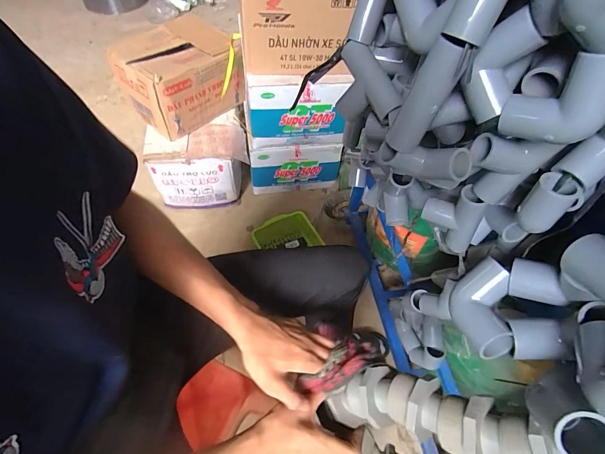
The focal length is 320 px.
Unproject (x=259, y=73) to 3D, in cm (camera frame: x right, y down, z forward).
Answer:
(-13.5, -47.6, 101.0)

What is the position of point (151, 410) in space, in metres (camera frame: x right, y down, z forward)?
(-0.188, 0.229, 0.404)

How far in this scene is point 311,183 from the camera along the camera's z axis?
4.401ft

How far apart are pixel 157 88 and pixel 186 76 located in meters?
0.099

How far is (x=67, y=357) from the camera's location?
0.883ft

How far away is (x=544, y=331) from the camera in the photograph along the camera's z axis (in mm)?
316

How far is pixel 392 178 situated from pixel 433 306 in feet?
1.008

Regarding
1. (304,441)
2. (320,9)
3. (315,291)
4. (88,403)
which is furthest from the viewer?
(320,9)

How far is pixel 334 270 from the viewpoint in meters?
0.585

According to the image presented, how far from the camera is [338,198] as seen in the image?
3.999 ft

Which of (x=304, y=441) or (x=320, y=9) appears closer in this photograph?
(x=304, y=441)

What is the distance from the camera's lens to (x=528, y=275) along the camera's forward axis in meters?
0.335

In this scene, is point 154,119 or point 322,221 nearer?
point 154,119

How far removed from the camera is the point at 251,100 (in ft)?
3.283

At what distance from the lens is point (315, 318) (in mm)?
675

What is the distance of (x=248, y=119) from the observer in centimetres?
107.0

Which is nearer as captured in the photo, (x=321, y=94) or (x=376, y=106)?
(x=376, y=106)

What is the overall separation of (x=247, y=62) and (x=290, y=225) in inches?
22.18

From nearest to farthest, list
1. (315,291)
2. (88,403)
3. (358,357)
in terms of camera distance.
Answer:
(88,403) < (358,357) < (315,291)

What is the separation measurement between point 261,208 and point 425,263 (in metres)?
0.660

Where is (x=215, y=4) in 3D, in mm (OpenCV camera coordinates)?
(-570, -1460, 2135)

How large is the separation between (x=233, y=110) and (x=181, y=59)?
0.821ft

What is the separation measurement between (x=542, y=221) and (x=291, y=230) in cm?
99.5
